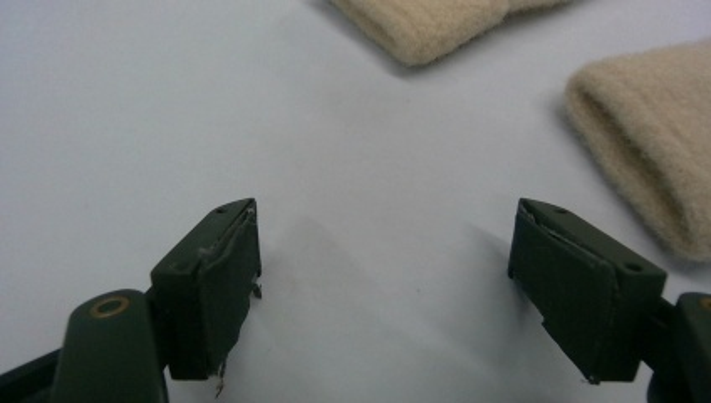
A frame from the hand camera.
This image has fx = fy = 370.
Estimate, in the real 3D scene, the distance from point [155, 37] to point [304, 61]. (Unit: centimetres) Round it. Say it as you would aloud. Seven centimetres
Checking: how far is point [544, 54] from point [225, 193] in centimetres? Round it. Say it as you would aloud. Fourteen centimetres
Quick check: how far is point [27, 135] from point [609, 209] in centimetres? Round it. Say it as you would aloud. Twenty centimetres
